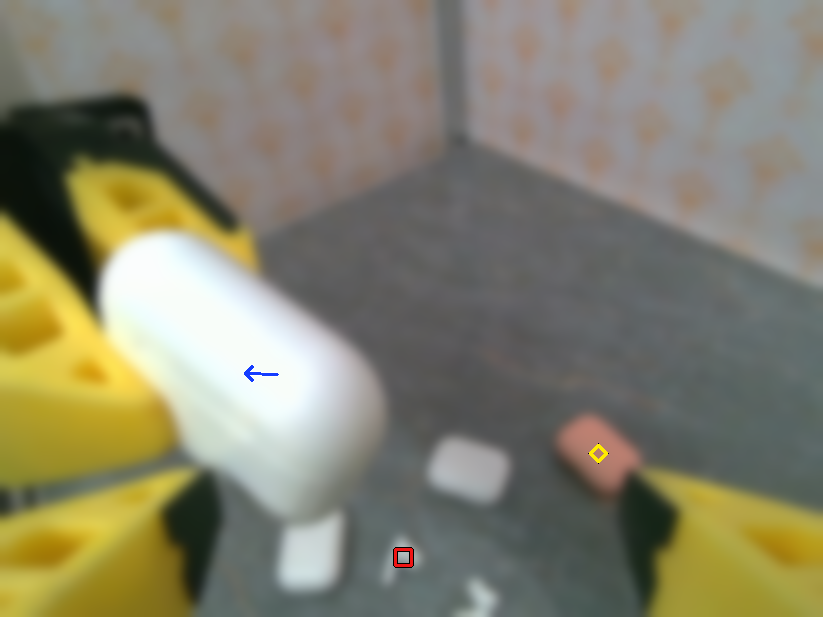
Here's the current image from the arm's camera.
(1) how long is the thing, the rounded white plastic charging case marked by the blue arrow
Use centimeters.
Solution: Probably 5.8 centimetres.
